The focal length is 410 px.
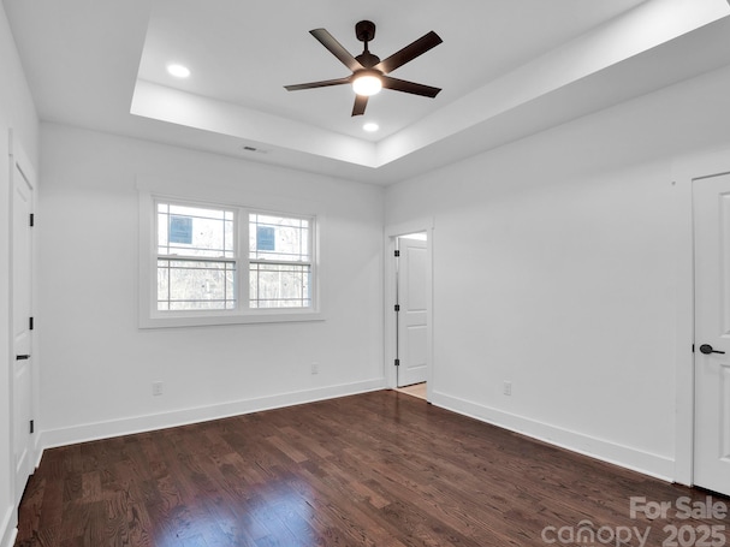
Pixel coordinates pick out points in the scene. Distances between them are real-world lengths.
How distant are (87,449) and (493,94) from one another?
450 cm

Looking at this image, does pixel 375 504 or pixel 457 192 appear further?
pixel 457 192

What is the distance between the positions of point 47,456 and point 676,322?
483 cm

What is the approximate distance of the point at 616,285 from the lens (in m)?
3.16

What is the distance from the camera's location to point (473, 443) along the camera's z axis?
11.7ft

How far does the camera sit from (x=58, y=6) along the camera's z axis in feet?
7.11

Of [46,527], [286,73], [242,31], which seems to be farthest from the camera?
[286,73]

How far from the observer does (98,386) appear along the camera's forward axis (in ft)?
12.1

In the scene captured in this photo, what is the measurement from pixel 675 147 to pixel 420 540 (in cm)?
304

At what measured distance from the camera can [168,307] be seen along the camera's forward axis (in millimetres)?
4137

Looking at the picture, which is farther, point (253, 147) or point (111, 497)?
point (253, 147)

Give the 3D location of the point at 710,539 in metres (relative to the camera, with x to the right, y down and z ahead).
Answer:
(1.83, 1.41, 2.14)

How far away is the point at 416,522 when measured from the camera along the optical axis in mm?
2332

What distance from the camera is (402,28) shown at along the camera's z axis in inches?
110

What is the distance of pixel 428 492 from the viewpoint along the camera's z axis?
2.68 m

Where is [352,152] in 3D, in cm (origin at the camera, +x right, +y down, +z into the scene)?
(-14, -138, 469)

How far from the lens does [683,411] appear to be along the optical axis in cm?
275

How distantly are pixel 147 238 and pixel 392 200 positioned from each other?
2986 millimetres

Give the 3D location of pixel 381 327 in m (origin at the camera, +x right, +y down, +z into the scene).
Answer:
(0.23, 0.73, 5.56)

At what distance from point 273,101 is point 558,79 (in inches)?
95.0

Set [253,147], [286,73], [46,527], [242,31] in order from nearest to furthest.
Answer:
[46,527] → [242,31] → [286,73] → [253,147]

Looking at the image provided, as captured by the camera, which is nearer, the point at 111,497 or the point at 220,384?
the point at 111,497

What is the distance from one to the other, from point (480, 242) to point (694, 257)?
1.87 m
